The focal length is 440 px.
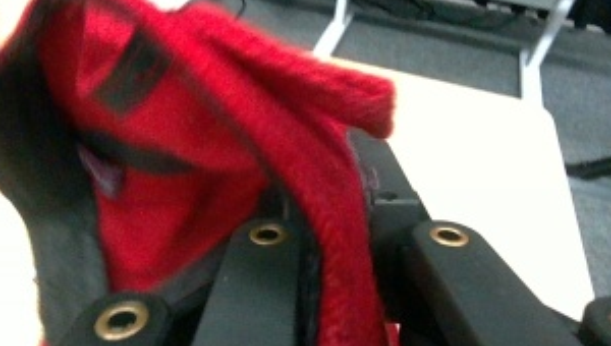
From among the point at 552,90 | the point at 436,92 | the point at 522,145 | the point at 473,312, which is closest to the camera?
the point at 473,312

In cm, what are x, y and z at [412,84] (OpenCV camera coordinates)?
(11.8, -9.8, 48.9)

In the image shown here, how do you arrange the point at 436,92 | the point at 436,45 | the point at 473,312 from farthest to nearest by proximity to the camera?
the point at 436,45 > the point at 436,92 > the point at 473,312

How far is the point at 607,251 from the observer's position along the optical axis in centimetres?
113.9

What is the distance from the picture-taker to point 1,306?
27.3 cm

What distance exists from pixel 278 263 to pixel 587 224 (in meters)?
1.35

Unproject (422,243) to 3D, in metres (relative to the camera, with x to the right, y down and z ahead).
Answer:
(0.019, 0.011, 0.072)

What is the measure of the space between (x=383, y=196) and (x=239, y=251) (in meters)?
0.03

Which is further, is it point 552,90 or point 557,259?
point 552,90

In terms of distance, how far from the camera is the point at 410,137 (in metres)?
0.43

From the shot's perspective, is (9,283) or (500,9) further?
(500,9)

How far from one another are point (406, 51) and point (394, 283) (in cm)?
176.6

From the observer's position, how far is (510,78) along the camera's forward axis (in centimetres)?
166.6

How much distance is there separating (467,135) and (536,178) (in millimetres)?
72

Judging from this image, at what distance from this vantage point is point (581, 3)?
6.338 ft

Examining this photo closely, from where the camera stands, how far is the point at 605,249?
114.1 cm

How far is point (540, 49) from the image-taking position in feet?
5.25

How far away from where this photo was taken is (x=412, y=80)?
1.627ft

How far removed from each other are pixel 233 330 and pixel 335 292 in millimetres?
18

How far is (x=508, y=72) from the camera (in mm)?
1696

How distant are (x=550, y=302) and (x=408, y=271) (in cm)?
29.7

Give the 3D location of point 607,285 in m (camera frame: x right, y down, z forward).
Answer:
(0.703, 0.262, 1.069)
